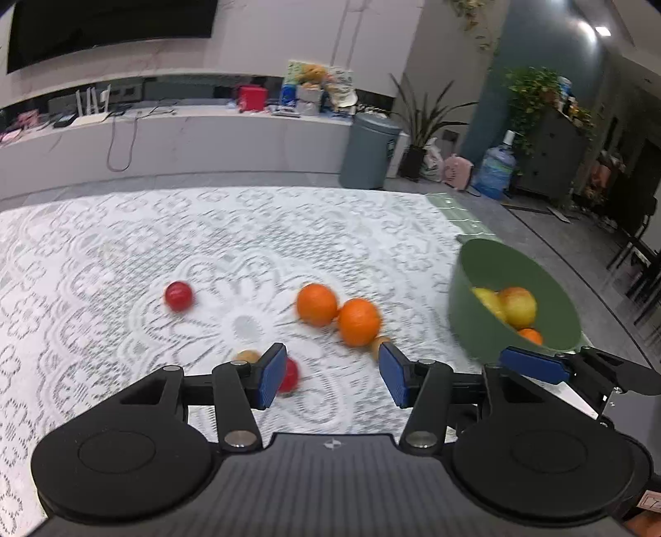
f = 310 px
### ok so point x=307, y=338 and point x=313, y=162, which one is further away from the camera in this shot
point x=313, y=162

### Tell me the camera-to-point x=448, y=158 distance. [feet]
6.6 ft

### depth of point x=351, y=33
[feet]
4.5 ft

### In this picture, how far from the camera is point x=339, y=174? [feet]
5.5 ft

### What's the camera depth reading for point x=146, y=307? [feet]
0.9 ft

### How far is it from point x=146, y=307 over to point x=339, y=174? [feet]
5.1 ft

